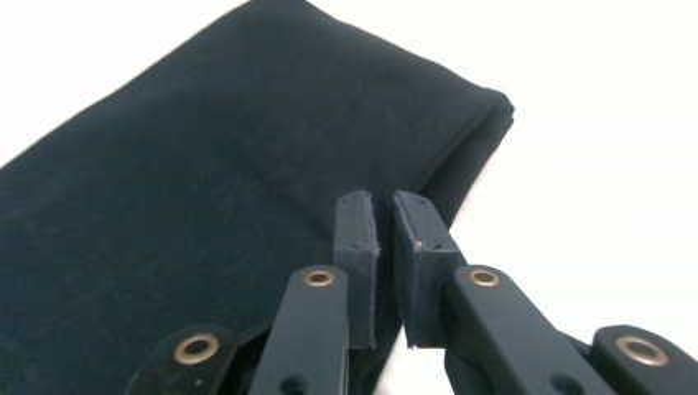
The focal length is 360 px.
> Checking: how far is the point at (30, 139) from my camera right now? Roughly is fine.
Approximately 18 centimetres
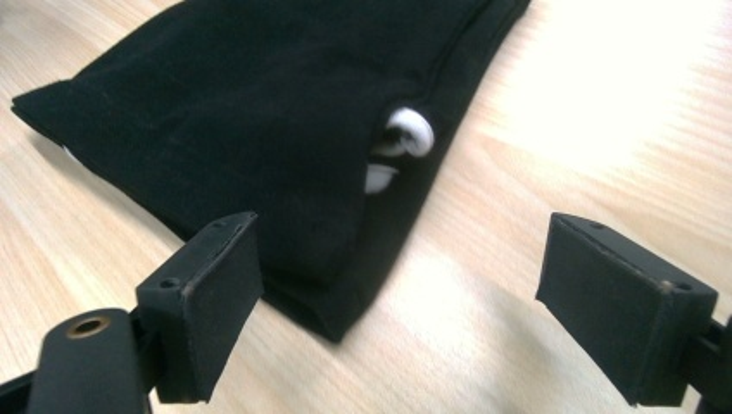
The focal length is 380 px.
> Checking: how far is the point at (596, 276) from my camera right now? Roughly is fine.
Approximately 7 centimetres
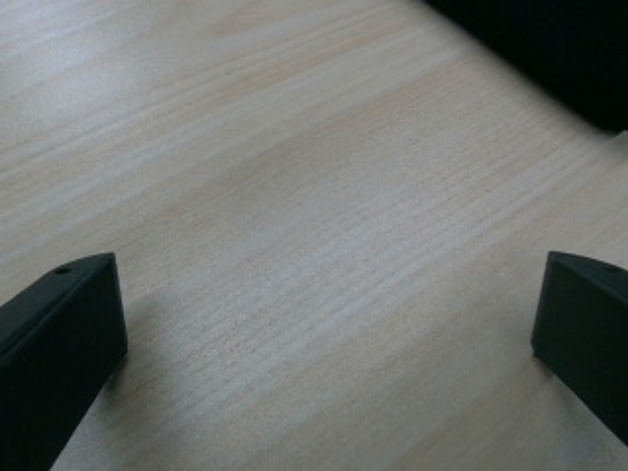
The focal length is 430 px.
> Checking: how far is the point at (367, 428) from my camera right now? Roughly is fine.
Approximately 9 centimetres
